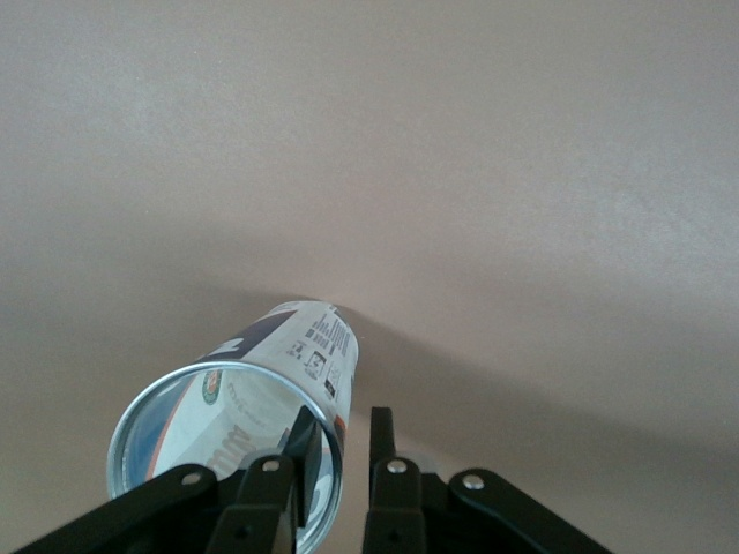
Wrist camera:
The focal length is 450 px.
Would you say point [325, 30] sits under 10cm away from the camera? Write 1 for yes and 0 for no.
0
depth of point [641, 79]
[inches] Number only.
12.0
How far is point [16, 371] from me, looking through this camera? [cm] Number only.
37.4
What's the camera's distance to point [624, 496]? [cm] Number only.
34.2
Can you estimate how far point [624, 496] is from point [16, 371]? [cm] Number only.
50.3
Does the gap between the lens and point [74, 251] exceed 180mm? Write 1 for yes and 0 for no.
1
